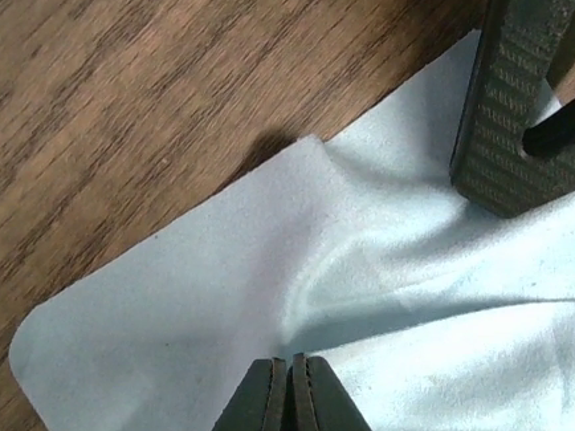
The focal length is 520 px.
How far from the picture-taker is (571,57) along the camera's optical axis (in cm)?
11.9

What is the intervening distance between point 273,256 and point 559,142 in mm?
58

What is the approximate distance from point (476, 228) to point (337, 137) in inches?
1.45

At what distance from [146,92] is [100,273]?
0.036m

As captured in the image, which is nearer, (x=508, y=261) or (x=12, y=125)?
(x=12, y=125)

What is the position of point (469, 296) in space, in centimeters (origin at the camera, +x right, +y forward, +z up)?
(4.0, 11.5, -1.8)

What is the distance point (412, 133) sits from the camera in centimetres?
11.1

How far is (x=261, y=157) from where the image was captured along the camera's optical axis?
0.106m

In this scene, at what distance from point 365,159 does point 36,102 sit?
0.065m

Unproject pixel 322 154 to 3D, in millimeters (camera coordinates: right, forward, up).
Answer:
(7, 106, 13)

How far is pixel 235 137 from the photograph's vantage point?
104mm

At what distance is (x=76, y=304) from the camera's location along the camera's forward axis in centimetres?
10.0

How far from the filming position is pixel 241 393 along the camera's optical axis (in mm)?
78

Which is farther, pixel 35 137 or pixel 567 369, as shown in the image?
pixel 567 369

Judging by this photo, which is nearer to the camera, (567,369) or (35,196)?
(35,196)

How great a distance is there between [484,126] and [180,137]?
0.188ft

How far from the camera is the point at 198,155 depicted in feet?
0.338

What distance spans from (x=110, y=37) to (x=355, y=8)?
0.050 m

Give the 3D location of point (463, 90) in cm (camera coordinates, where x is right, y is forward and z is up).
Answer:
(3.8, 11.3, 2.7)

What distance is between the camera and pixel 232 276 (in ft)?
0.346

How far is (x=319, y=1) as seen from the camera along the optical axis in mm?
106
